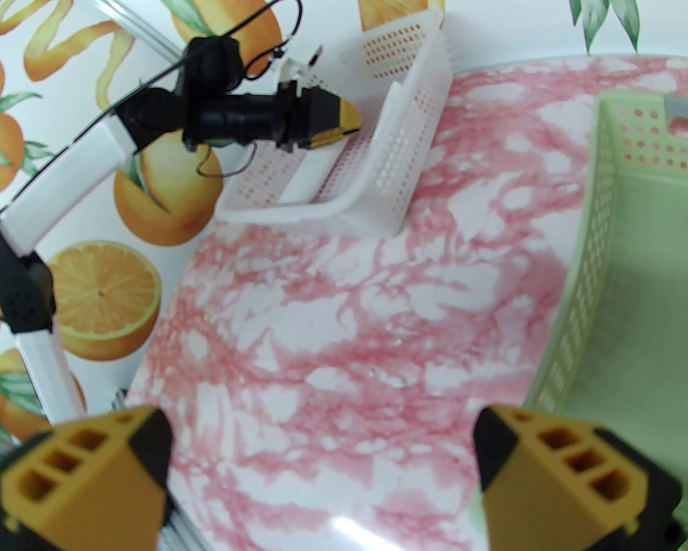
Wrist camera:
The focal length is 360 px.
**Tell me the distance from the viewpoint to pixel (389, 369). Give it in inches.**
About 11.6 in.

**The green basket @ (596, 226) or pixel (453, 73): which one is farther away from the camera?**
Pixel (453, 73).

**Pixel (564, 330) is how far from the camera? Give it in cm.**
About 14.6 cm.

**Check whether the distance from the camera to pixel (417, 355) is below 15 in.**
Yes.

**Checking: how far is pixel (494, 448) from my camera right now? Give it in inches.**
About 3.1 in.

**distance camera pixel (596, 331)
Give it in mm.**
About 187 mm.

